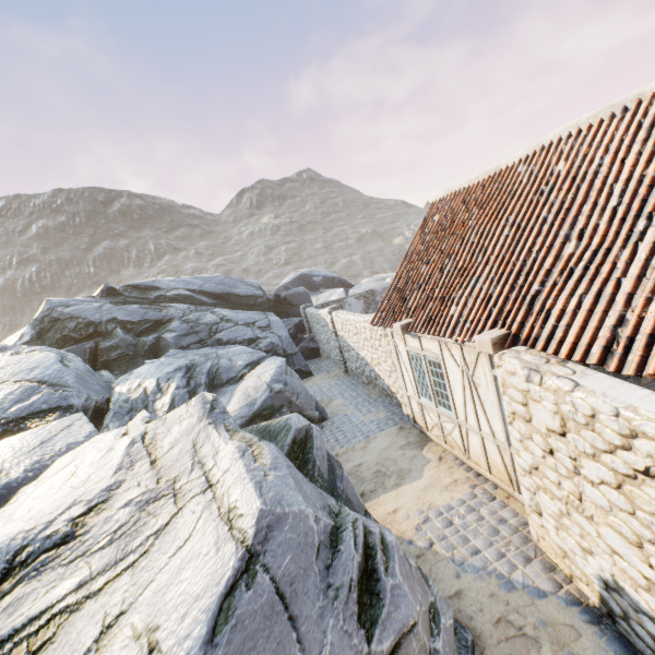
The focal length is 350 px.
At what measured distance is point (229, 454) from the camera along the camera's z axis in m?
3.89

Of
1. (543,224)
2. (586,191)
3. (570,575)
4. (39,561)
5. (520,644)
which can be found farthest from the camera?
(543,224)

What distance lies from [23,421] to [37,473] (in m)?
3.01

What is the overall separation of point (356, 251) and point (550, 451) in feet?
225

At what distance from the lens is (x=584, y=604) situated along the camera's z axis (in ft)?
13.8

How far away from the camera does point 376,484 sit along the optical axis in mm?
7719

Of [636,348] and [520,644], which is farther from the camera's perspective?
[520,644]

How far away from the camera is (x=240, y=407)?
32.3 ft

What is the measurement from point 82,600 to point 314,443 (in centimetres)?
332

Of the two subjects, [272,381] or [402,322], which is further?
[272,381]

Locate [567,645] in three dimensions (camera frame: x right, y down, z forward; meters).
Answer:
(2.72, 3.61, 3.86)

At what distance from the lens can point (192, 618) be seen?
2.41m

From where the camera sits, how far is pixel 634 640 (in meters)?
3.66

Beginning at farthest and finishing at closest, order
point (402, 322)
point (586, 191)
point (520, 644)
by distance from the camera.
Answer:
point (402, 322)
point (586, 191)
point (520, 644)

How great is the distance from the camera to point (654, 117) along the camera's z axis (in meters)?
4.70

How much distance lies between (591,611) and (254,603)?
4.31 m

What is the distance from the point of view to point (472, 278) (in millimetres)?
6762

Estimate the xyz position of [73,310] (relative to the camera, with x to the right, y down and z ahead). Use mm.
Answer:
(-11880, -782, 16682)

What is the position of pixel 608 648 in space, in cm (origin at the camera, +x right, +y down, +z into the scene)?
(309, 352, 372)

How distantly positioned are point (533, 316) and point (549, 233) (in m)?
1.57

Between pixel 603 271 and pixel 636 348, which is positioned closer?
pixel 636 348

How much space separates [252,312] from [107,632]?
58.1 feet

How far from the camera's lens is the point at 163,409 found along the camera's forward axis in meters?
10.3
